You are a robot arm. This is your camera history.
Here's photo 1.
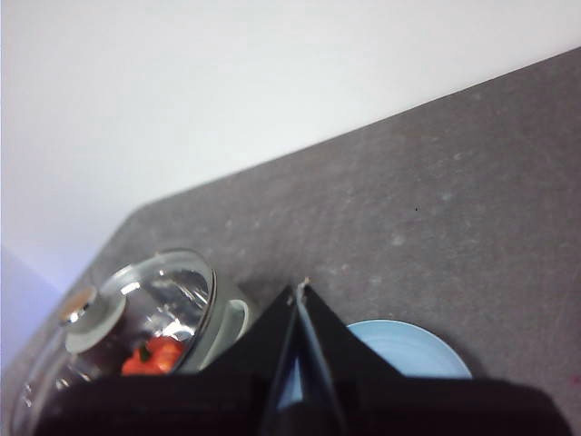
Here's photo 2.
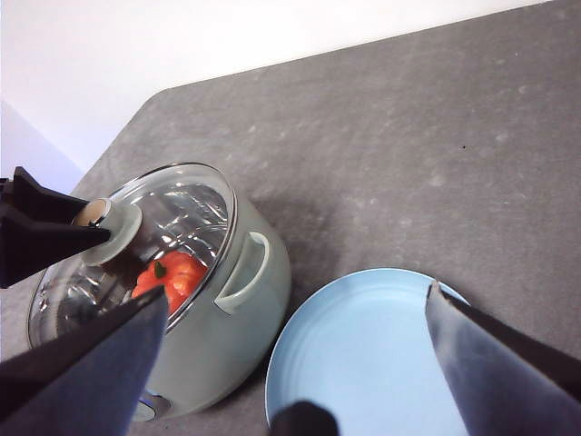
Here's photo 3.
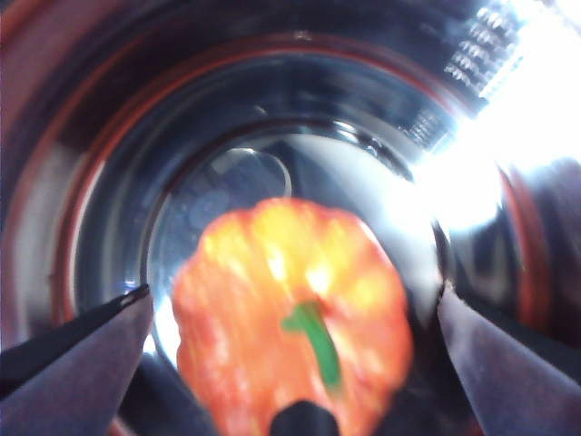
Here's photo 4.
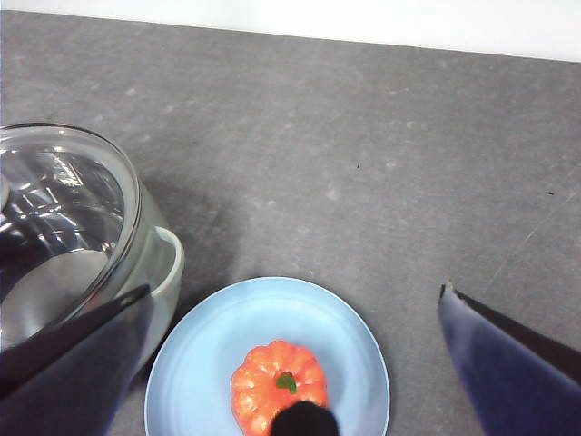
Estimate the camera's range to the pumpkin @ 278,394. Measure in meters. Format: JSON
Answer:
{"value_m": 0.299}
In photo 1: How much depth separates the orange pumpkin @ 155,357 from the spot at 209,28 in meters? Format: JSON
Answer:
{"value_m": 0.319}
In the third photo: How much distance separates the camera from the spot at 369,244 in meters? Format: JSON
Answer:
{"value_m": 0.115}
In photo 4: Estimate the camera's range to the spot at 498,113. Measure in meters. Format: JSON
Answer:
{"value_m": 0.557}
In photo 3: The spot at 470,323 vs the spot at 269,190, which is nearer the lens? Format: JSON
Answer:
{"value": "spot at 470,323"}
